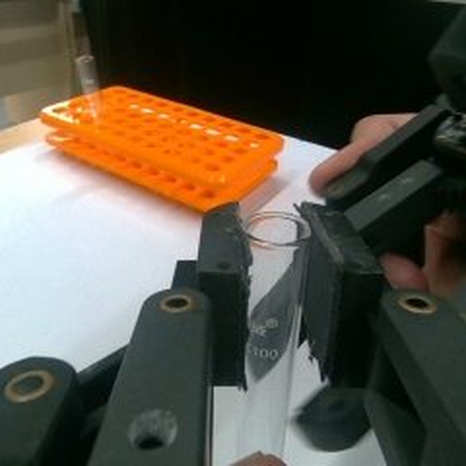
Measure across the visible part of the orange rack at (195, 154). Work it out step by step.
Physical span ≈ 25.0 cm
Edges: (41, 111), (262, 179)
Span in the image = √((262 − 41)² + (179 − 111)²) = 231 px
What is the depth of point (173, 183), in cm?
39.7
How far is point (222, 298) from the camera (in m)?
0.081
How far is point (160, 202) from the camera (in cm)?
40.6
